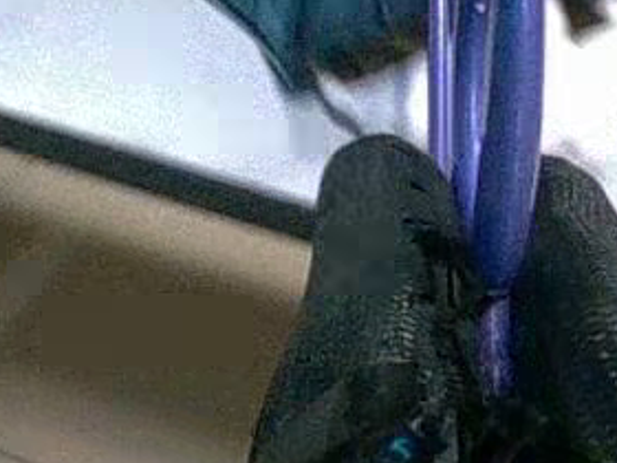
nearer of the surface at (98, 31) and the surface at (547, 342):
the surface at (547, 342)
depth at the surface at (150, 106):
24.7 cm
sensor-to-surface at (49, 71) distance:
25.3 cm
